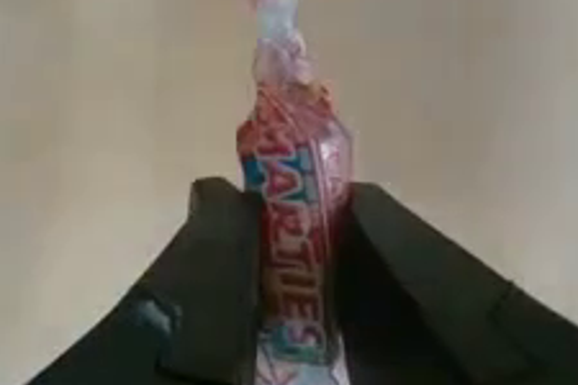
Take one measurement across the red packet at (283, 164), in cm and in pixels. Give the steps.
Actual size ≈ 1.3 cm
Opposite edges: (242, 164), (350, 164)
Size in the image = 350 - 242 = 108 px
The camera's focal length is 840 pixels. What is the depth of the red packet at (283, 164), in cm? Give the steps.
Depth = focal length * actual size / size in the image = 840 * 1.3 / 108 = 10.1 cm
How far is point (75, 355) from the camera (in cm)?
6.4
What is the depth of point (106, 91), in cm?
15.0
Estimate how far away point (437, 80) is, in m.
0.15
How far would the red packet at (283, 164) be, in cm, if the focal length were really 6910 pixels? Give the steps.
Depth = focal length * actual size / size in the image = 6910 * 1.3 / 108 = 83.2 cm
